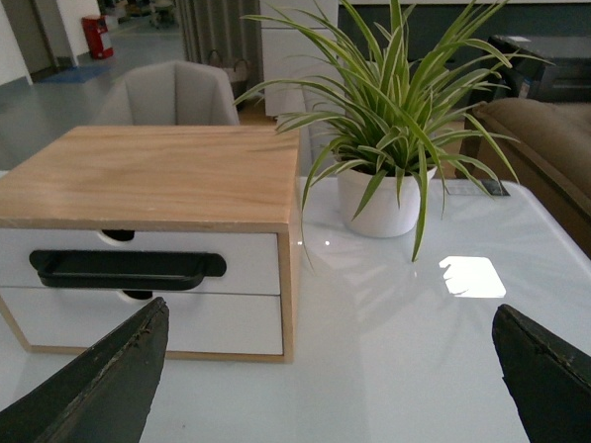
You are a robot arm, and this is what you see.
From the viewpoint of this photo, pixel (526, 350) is 9cm away.
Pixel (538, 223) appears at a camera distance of 76cm.
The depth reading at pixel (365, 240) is 71cm.
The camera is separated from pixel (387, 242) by 71cm.
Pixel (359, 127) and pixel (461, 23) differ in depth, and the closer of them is pixel (461, 23).
